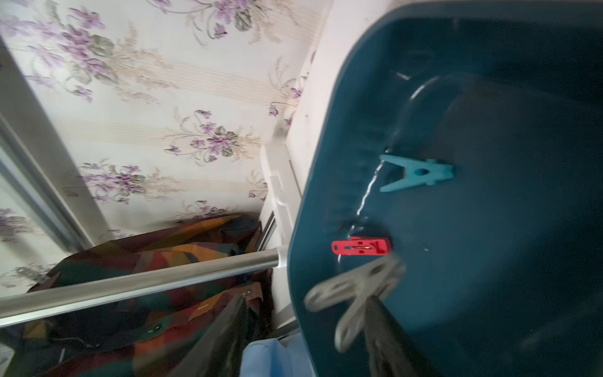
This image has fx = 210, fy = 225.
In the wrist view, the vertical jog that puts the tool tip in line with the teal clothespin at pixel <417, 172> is 0.029m up.
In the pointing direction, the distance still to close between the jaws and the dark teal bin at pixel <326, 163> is 0.115m.
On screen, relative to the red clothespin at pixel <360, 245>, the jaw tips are lower.
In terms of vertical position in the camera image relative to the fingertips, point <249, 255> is further up.
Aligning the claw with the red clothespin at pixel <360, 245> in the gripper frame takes 0.052m right and 0.045m down.
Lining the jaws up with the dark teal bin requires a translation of 0.019m right and 0.021m up.
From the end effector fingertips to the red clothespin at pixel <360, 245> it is 0.114m.
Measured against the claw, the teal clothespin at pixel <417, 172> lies right.
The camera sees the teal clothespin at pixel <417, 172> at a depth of 0.150m.
